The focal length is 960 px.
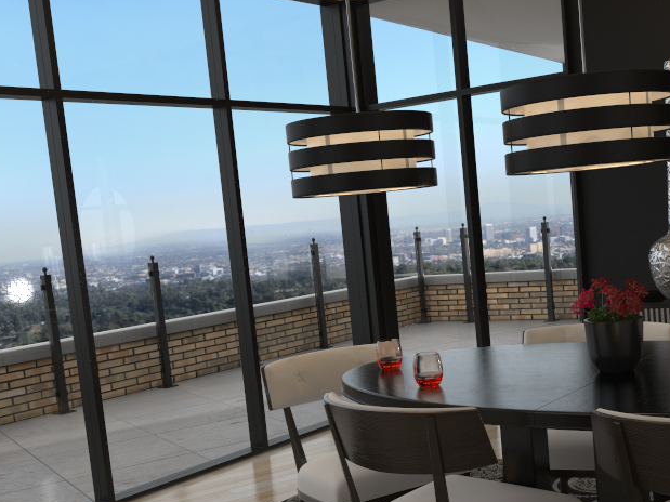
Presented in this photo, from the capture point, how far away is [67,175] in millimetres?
4747

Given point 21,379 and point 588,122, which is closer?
point 588,122

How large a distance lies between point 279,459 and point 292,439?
1.78m

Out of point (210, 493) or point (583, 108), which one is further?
point (210, 493)

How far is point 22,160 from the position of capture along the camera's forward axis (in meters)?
4.63

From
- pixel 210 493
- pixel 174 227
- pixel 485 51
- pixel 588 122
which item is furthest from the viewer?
pixel 485 51

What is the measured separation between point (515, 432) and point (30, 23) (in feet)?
10.0

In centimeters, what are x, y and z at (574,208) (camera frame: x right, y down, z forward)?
(142, -25, 560)

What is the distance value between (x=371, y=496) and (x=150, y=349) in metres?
2.15

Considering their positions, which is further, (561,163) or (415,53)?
(415,53)

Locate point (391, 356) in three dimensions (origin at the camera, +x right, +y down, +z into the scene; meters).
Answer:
(0.20, 0.38, 3.41)

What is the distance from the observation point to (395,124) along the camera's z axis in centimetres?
331

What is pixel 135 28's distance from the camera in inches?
204

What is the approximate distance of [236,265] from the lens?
5.63m

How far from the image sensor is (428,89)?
6.17m

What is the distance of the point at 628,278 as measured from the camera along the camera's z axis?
17.8 ft

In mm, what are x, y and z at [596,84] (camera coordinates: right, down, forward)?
(746, -473, 2714)

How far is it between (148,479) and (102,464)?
343 millimetres

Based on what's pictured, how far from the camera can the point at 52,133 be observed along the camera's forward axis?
188 inches

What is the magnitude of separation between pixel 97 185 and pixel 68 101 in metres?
0.42

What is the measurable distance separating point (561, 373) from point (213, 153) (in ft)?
10.00

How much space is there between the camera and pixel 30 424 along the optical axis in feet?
15.0

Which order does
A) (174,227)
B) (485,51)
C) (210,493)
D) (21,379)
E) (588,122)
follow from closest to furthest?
(588,122)
(21,379)
(210,493)
(174,227)
(485,51)
